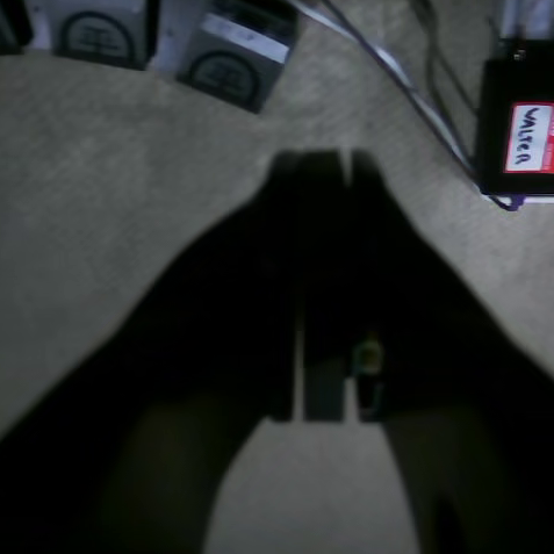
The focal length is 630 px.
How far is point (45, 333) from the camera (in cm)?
86.7
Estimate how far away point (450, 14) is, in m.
0.589
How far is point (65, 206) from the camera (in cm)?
73.5
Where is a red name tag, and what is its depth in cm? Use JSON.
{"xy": [537, 132], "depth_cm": 57.4}
